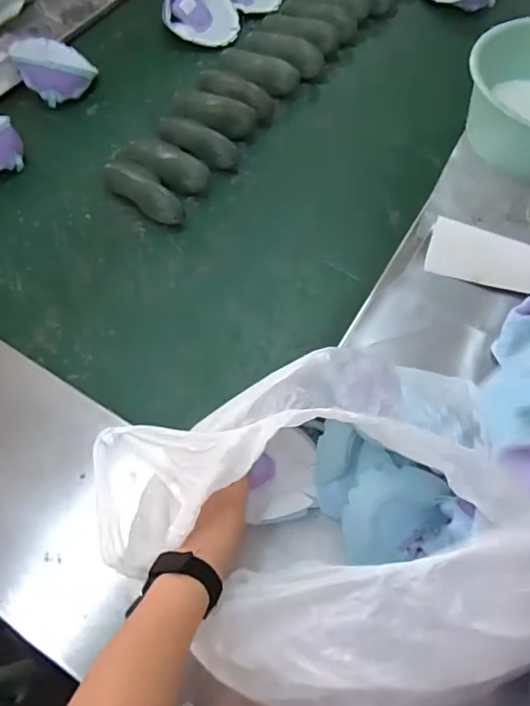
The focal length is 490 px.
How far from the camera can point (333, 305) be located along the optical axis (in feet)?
2.508

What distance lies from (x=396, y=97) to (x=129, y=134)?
1.728ft

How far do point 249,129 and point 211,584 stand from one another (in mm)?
738

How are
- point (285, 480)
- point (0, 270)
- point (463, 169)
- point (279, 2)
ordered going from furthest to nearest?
1. point (279, 2)
2. point (463, 169)
3. point (0, 270)
4. point (285, 480)

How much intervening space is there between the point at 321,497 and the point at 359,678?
0.178 metres

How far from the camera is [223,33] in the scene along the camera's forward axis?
3.337ft

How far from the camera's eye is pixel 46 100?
89.5 centimetres

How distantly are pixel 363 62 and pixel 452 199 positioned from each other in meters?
0.430

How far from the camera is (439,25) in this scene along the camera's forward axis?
111.0 cm

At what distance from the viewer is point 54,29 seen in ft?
3.218

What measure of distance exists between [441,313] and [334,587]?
0.438 metres

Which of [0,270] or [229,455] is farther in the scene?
[0,270]

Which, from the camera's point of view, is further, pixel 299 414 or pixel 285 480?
pixel 285 480

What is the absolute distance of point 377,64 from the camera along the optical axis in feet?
3.380

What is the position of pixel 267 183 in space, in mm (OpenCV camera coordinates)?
(4, -296, 864)

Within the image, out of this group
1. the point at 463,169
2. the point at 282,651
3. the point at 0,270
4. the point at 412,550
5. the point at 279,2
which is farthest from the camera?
the point at 279,2

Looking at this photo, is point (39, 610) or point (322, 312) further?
point (322, 312)

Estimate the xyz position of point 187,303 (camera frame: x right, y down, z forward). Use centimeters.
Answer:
(-11.5, -7.4, 73.6)

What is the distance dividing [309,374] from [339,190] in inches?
18.66

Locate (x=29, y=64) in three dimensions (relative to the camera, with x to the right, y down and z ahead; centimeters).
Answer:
(-41.5, -50.9, 87.2)

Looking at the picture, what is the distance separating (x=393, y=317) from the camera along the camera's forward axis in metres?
0.722

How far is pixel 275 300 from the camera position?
2.464ft

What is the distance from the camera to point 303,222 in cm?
83.1
